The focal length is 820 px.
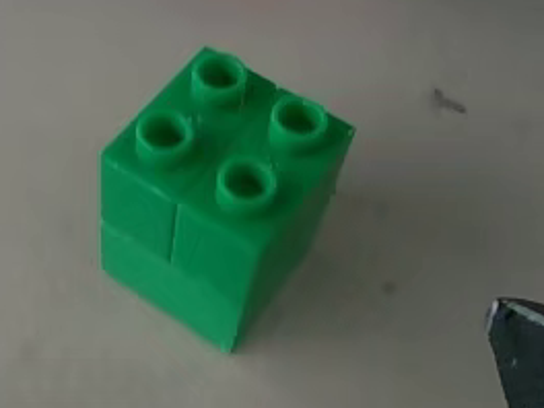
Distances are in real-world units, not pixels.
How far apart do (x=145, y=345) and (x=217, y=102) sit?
0.047 m

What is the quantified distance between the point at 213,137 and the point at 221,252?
2.0 cm

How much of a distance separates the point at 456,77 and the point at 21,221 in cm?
10.5

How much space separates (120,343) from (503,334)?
0.076m

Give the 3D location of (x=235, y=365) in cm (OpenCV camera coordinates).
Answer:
(-0.7, 3.0, 15.2)

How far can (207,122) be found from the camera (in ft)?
0.465

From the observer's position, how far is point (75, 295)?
0.156m

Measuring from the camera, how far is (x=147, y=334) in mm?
153

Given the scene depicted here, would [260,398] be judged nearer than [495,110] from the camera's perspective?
Yes

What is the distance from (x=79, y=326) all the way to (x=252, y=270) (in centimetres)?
4.0

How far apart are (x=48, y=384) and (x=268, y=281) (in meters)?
0.045

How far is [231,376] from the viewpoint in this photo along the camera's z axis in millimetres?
151

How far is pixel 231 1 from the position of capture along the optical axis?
20.7 cm

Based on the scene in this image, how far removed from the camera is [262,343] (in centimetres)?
15.5

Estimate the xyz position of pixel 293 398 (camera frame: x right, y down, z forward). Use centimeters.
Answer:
(0.4, 3.6, 14.9)

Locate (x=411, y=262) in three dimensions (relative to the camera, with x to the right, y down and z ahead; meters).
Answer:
(0.027, 0.012, 0.169)

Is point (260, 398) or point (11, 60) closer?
point (260, 398)

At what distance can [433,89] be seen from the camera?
0.646ft

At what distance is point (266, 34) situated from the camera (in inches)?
7.94

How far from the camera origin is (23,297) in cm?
15.4
